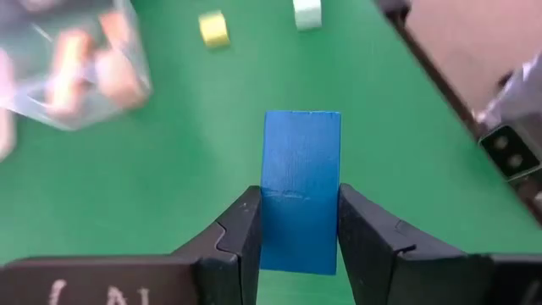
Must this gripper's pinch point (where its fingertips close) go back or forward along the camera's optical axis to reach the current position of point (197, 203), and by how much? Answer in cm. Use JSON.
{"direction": "forward", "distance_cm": 15.4}

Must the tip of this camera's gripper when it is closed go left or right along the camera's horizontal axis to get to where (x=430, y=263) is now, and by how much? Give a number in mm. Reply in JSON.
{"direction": "right", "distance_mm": 19}

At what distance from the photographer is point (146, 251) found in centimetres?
25.3

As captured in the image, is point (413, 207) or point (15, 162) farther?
point (15, 162)

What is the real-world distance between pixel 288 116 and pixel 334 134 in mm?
18

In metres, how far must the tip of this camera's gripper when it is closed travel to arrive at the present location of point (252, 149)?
0.172

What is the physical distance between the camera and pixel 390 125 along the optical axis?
26.9 centimetres

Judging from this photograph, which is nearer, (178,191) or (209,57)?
(178,191)

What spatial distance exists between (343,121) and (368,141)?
32 mm

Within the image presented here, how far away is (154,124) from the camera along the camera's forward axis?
302 millimetres

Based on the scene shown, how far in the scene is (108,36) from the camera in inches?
13.47

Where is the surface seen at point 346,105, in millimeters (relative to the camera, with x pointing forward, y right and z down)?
(283, 76, -51)

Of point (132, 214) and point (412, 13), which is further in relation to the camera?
point (412, 13)

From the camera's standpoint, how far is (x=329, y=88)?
29.3 centimetres

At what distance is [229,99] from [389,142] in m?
0.172

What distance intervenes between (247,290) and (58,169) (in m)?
0.318

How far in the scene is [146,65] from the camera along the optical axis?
0.327 m

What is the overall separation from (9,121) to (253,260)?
0.401 meters

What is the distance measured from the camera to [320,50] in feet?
1.022

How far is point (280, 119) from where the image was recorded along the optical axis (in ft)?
0.337

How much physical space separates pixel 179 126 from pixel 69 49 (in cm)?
18.4

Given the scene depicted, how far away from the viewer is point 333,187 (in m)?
0.097

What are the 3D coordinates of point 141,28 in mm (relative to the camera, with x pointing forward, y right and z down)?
(359, -174, -167)

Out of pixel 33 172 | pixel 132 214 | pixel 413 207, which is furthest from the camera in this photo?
pixel 33 172

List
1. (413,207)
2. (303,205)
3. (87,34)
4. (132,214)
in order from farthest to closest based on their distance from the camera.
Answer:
(87,34)
(132,214)
(413,207)
(303,205)

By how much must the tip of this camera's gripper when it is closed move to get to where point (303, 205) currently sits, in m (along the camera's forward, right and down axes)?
(-0.012, 0.001, -0.001)

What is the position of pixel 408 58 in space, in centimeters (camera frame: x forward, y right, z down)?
(29.4, 14.6, -10.4)
